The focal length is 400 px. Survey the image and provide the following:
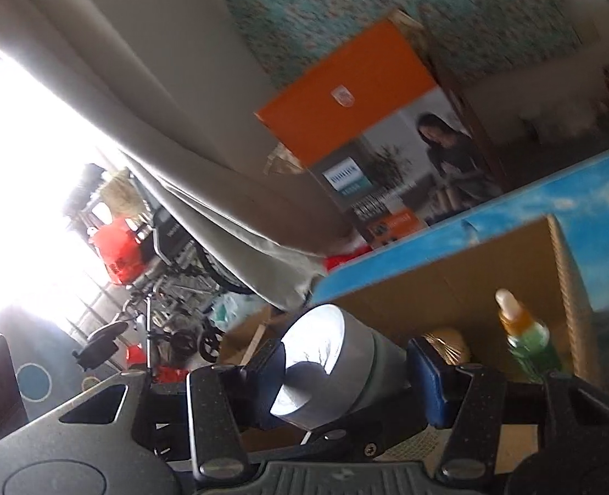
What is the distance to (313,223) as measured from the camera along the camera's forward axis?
1.597 metres

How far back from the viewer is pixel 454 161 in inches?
40.37

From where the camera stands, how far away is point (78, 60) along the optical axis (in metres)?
1.284

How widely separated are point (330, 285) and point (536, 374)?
1.400 ft

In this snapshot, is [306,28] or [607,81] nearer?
[607,81]

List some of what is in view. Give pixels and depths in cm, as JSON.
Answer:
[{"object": "jar", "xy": [327, 373], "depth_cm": 11.9}, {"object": "dropper bottle", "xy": [525, 334], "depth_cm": 25.0}, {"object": "box", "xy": [448, 268], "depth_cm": 30.8}]

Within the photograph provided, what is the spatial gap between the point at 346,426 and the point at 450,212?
109.1 centimetres

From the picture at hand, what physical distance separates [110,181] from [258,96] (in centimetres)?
124.3

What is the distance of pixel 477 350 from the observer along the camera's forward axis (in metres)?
0.350

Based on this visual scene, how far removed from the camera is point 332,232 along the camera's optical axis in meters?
1.622

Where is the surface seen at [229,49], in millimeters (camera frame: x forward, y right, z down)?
(1628, -341, -856)

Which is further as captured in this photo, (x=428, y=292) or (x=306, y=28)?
(x=306, y=28)

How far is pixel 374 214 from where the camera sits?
120.0cm

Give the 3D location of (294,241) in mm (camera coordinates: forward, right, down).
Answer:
(1525, -36, -23)

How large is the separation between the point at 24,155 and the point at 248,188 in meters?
1.512

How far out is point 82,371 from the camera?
2.061 metres

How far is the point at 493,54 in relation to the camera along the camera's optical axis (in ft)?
4.391

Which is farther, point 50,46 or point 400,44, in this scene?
point 50,46
